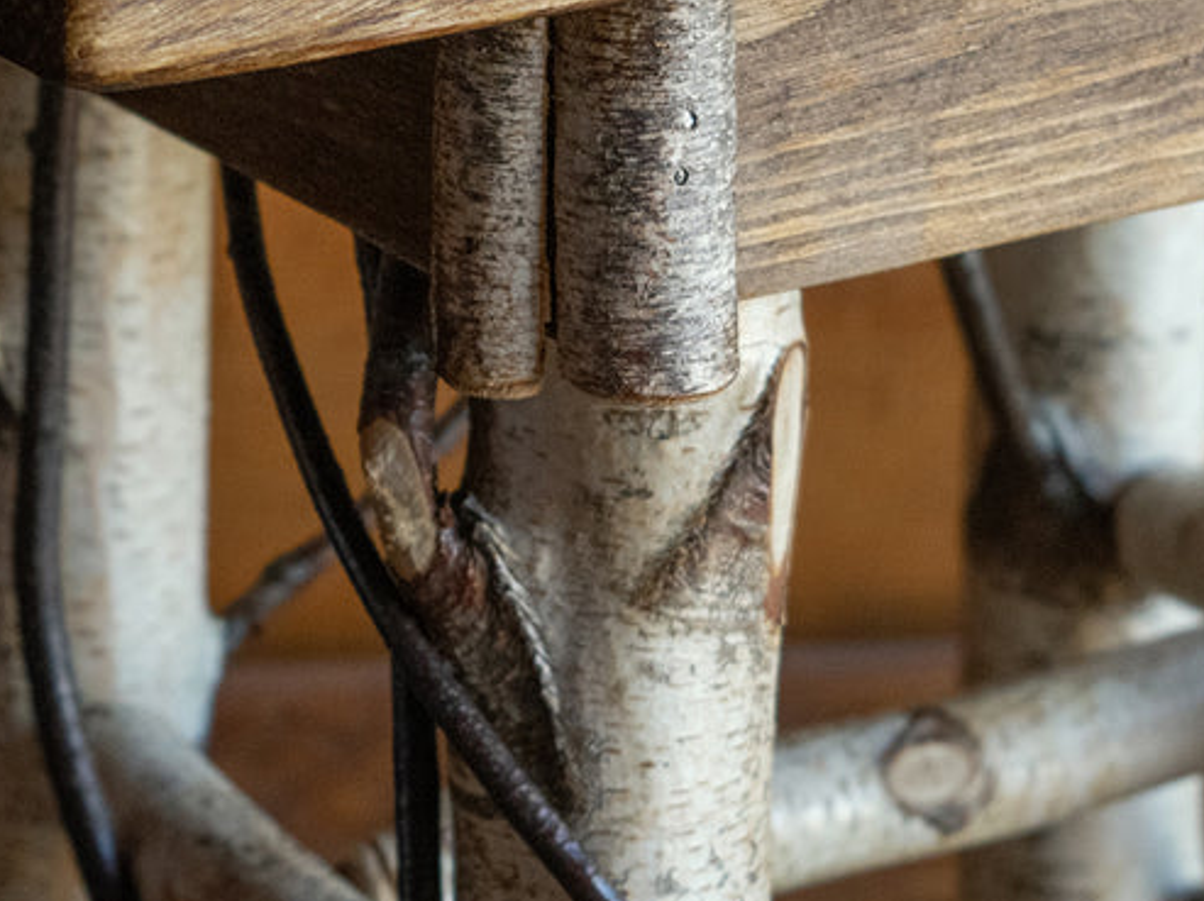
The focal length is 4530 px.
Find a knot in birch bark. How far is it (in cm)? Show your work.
Location: (939, 770)
Edge pixels: (914, 711), (963, 828)
Apparent size = sqrt((963 - 914)**2 + (828 - 711)**2) = 127 px
Real size ~ 3.6 cm
Depth = focal length * real size / apparent size = 4530 * 3.6 / 127 = 128.4 cm
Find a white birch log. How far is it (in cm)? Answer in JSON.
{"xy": [1066, 606], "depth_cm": 146.6}
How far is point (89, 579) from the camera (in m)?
1.353
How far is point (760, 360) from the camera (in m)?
1.044
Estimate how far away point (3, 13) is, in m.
0.863
